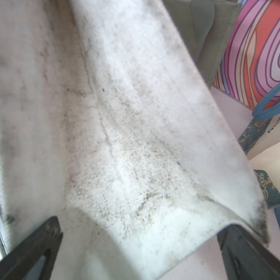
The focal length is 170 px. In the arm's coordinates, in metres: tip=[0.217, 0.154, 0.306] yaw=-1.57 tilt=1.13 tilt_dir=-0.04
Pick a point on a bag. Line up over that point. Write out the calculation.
Bag: at (117, 111)
Spot straight below the gripper: (139, 233)
Offset right in the picture ≈ -0.020 m
Offset up in the picture ≈ 0.070 m
Picture right, in the arm's axes = (cos(yaw), sin(yaw)) = (cos(-1.57), sin(-1.57)) = (0.001, -1.000)
Picture up, in the arm's axes = (-sin(yaw), cos(yaw)) = (1.000, 0.001)
Move = offset right × picture right + offset up × picture up = -0.020 × (0.001, -1.000) + 0.070 × (1.000, 0.001) = (0.070, 0.020) m
Goal = tip + move = (0.217, 0.154) + (0.070, 0.020) = (0.287, 0.174) m
Distance to move = √(0.070² + 0.020²) = 0.073 m
Lined up to begin with (within 0.02 m)? 0.073 ≥ 0.02, so no
